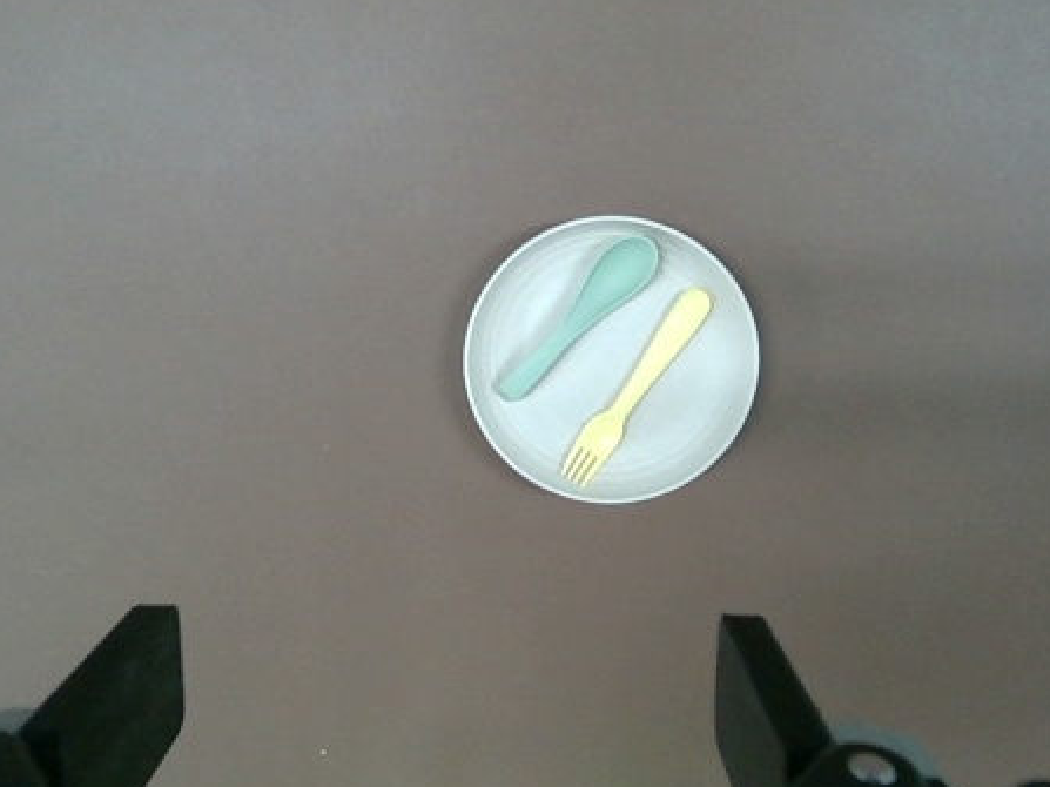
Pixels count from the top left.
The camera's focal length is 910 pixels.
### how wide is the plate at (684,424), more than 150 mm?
yes

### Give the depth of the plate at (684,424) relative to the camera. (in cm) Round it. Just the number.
64

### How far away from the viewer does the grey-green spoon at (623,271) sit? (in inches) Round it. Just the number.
24

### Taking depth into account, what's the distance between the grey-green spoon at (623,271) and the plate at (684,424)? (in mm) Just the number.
118

